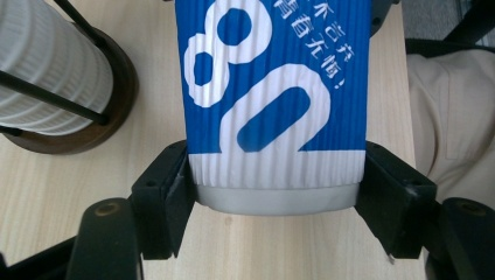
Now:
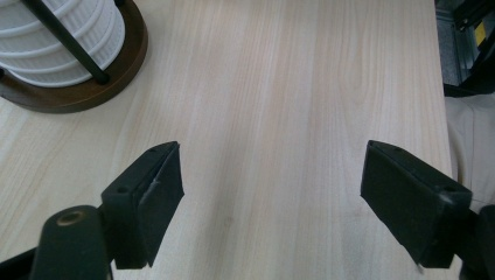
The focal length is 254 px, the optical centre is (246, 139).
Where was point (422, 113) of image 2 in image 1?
[388, 100]
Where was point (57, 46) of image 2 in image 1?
[61, 111]
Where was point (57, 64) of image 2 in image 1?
[65, 120]
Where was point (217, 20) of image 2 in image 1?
hidden
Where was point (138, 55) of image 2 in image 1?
[128, 91]
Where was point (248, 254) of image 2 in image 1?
[247, 244]
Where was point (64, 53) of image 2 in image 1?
[68, 112]
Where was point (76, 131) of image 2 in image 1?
[92, 166]
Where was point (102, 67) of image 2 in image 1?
[100, 111]
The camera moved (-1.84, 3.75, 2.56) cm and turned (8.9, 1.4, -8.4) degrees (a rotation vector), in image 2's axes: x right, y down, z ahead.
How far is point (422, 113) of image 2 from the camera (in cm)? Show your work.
Same point in image 1: (388, 100)
Lens distortion: small
With the camera's turn undone = (388, 100) rotated by (-8.9, -1.4, 8.4) degrees = (380, 160)
Disparity in y = 160 - 113 = 47 px
Pixels from centre = 160 - 139 = 21 px
Depth = (focal length * move down - pixels from centre * move ahead) / disparity = (254 * 3.75 - 21 * 2.56) / 47 = (952.5 - 53.76) / 47 = 898.74 / 47 = 19.1 cm
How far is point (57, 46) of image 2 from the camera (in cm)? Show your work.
Same point in image 1: (61, 111)
Lens distortion: small
With the camera's turn undone = (61, 111) rotated by (-8.9, -1.4, 8.4) degrees = (57, 123)
Disparity in y = 123 - 46 = 77 px
Pixels from centre = 123 - 139 = -16 px
Depth = (focal length * move down - pixels from centre * move ahead) / disparity = (254 * 3.75 - (-16) * 2.56) / 77 = (952.5 - (-40.96)) / 77 = 993.46 / 77 = 12.9 cm
